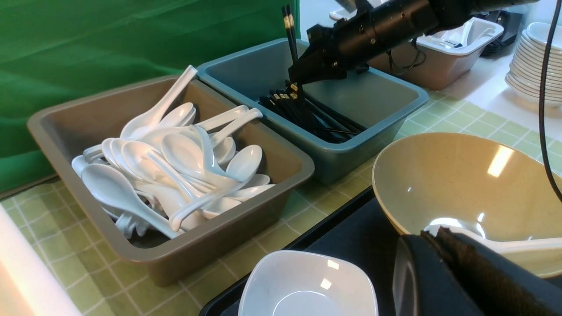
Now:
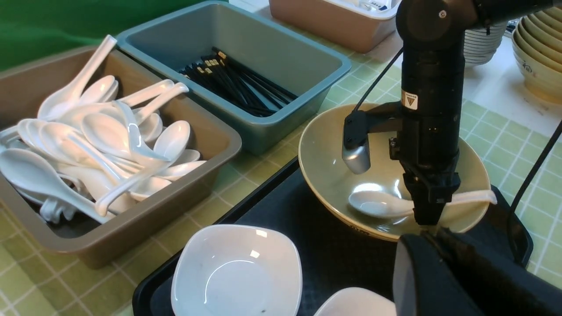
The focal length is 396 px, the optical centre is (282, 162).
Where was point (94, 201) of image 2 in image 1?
[167, 217]
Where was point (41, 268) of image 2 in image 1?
[111, 282]
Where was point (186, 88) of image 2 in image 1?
[260, 114]
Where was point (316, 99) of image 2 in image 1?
[389, 131]
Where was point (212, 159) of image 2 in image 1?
[282, 183]
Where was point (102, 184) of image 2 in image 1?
[175, 201]
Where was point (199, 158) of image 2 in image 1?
[269, 182]
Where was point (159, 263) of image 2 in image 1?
[225, 286]
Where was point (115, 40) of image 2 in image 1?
[195, 70]
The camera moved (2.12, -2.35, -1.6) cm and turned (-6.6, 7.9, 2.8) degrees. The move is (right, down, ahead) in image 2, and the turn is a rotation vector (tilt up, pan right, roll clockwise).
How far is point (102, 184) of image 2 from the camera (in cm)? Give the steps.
Match in image 1: (175, 201)
Lens distortion: small
Corrected for the turn = (175, 201) rotated by (6.6, -7.9, -2.8) degrees = (116, 163)
Disparity in y = 163 - 184 = -21 px
Pixels from centre = 163 - 162 = 1 px
Depth = (focal length * move down - pixels from centre * move ahead) / disparity = (396 * (-2.35) - 1 * (-1.6)) / (-21) = (-930.6 - (-1.6)) / (-21) = -929 / (-21) = 44.2 cm
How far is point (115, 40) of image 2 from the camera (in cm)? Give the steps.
Match in image 1: (195, 70)
Lens distortion: small
Corrected for the turn = (195, 70) rotated by (6.6, -7.9, -2.8) degrees = (125, 21)
Disparity in y = 21 - 40 = -19 px
Pixels from centre = 21 - 162 = -141 px
Depth = (focal length * move down - pixels from centre * move ahead) / disparity = (396 * (-2.35) - (-141) * (-1.6)) / (-19) = (-930.6 - 225.6) / (-19) = -1156.2 / (-19) = 60.9 cm
